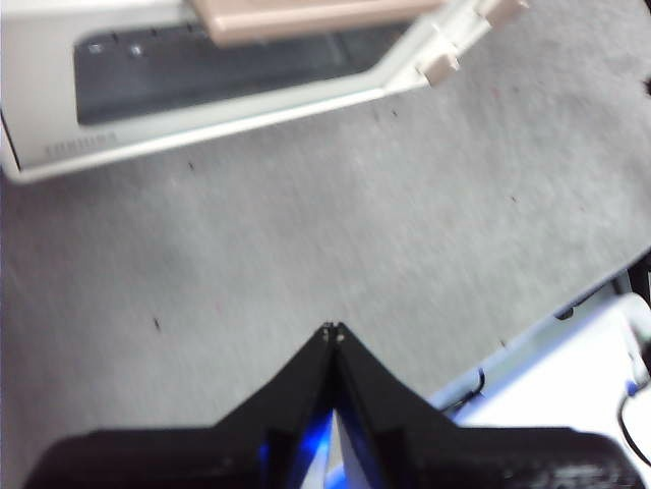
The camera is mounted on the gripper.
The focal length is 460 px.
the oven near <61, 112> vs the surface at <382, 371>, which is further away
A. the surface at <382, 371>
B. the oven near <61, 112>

B. the oven near <61, 112>

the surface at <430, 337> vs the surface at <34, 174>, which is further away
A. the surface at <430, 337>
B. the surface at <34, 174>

A. the surface at <430, 337>

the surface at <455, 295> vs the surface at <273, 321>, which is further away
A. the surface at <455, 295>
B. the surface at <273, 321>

A. the surface at <455, 295>

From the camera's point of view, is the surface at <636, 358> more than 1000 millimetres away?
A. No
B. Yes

A. No

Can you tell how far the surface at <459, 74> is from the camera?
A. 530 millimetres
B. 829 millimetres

A. 530 millimetres

